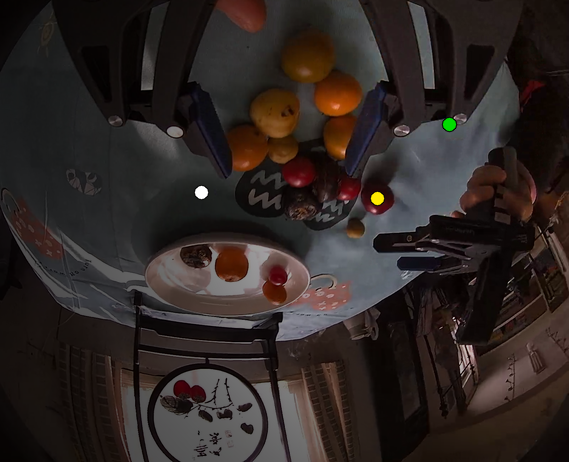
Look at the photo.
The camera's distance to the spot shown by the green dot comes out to 0.18 meters.
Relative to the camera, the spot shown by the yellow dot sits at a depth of 0.22 meters.
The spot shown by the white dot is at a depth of 0.21 meters.
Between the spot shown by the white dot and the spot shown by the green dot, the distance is 0.29 meters.
